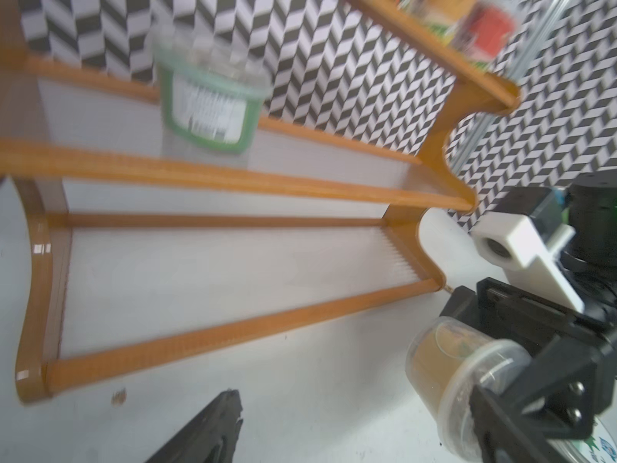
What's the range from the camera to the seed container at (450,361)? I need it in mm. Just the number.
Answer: 151
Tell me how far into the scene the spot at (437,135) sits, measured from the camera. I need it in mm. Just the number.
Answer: 426
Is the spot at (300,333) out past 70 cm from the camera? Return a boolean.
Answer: False
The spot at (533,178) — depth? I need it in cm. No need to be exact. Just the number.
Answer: 61
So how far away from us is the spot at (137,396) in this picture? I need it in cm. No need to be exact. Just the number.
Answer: 22
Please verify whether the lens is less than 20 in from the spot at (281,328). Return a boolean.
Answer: True
